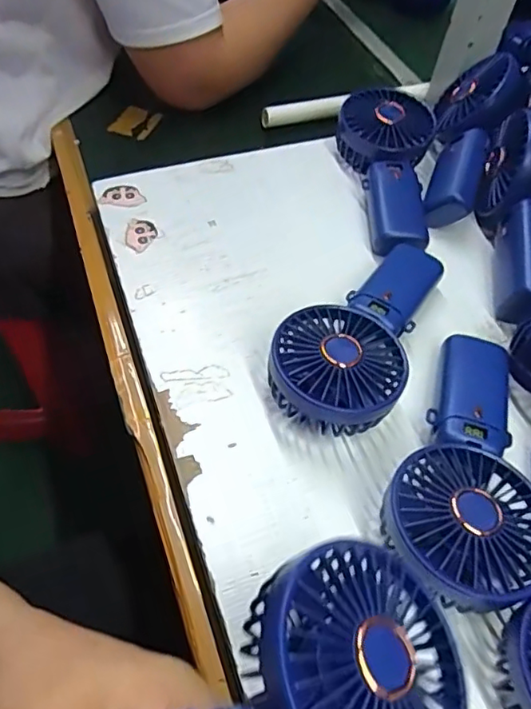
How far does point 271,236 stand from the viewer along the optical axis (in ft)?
1.610

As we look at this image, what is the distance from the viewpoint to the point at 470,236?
51.0cm

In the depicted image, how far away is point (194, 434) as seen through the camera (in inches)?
14.69

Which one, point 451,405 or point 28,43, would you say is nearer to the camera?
point 451,405

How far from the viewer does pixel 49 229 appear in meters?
0.699

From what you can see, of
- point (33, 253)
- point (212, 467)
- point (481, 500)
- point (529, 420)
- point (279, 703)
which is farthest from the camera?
point (33, 253)

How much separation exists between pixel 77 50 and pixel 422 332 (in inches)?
18.70

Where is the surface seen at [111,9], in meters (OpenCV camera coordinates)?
(-0.152, -0.339, 0.545)

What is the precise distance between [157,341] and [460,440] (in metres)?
0.213

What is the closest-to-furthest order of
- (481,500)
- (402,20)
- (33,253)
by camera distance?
(481,500) < (33,253) < (402,20)

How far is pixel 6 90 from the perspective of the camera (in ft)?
1.911

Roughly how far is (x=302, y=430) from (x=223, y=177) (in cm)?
27.1

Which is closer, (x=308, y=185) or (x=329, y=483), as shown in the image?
(x=329, y=483)

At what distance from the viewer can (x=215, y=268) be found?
18.20 inches

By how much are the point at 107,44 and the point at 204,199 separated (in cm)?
25.3

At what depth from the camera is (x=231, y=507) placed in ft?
1.145

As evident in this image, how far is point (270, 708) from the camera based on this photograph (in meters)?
0.201

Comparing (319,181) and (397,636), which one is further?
(319,181)

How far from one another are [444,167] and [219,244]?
0.213m

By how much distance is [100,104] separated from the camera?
0.638 meters

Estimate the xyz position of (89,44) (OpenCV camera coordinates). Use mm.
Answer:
(-191, -336, 599)

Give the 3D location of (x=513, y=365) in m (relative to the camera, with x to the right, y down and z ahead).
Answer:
(0.168, 0.007, 0.404)

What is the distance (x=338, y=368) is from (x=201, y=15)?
1.313 feet
